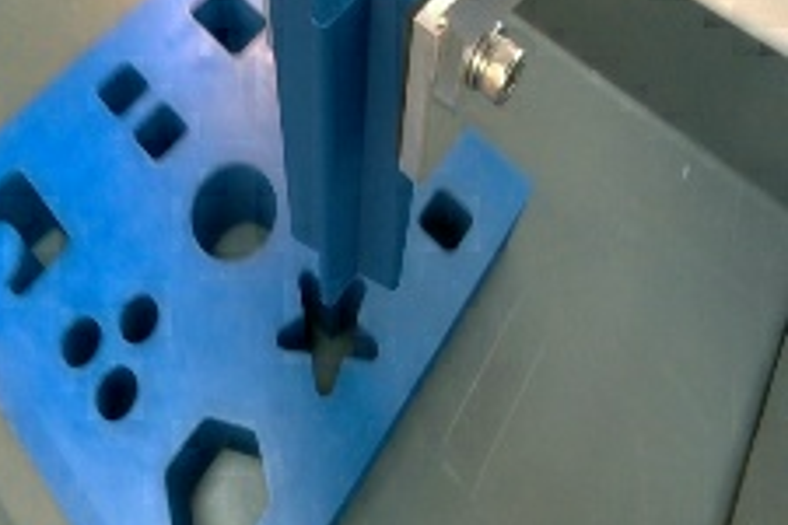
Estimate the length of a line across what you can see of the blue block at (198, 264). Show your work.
Physical size ≈ 22.7 cm
Edges: (43, 96), (374, 453)
Size in pixels = sqrt((374 - 43)^2 + (453 - 96)^2) = 487 px
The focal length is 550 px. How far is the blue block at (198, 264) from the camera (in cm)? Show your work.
Distance = focal length * physical size / size in pixels = 550 * 22.7 / 487 = 25.6 cm
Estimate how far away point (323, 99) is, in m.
0.126
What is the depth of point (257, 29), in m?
0.340
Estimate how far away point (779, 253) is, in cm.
32.4
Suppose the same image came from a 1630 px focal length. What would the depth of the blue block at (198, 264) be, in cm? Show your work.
Distance = focal length * physical size / size in pixels = 1630 * 22.7 / 487 = 76.0 cm
